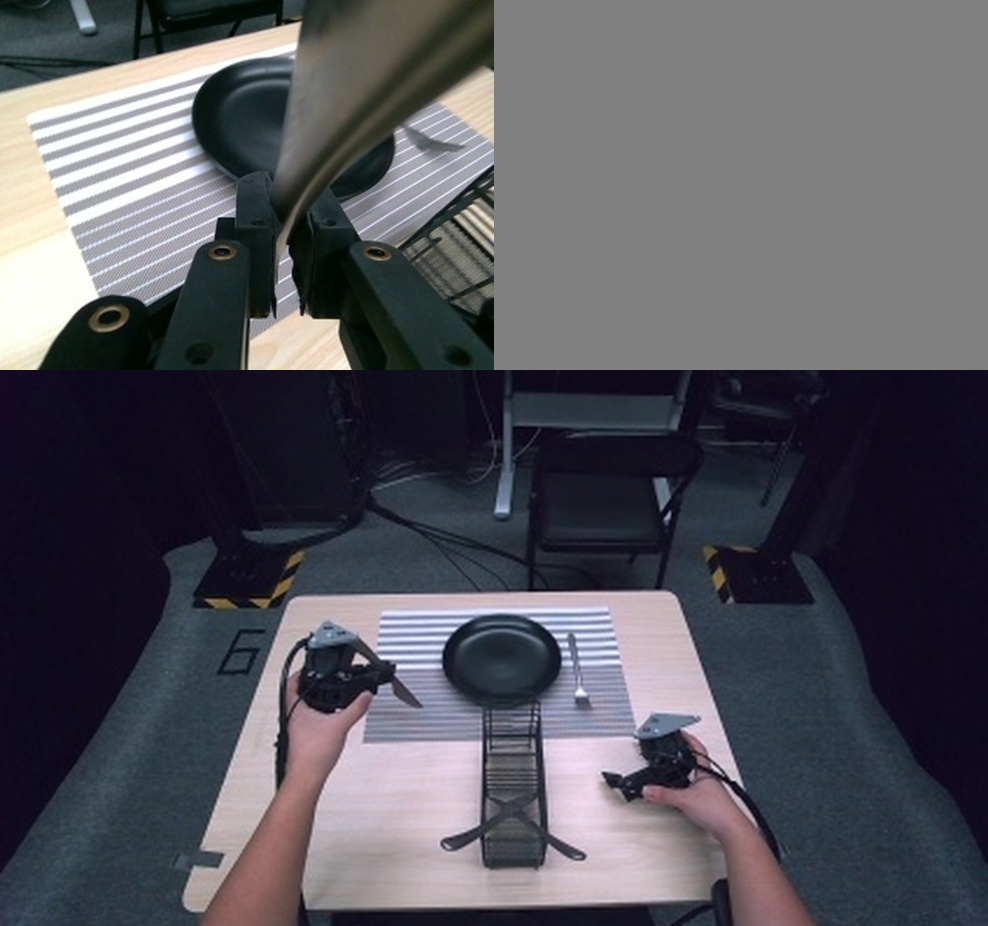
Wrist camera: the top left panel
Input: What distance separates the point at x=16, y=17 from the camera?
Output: ~150.5 centimeters
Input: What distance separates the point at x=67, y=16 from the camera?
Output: ~154.8 centimeters
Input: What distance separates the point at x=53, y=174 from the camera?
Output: ~30.7 centimeters
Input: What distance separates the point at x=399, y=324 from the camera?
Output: ~5.3 centimeters
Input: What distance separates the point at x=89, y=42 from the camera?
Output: ~144.7 centimeters
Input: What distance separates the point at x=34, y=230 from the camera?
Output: ~27.5 centimeters
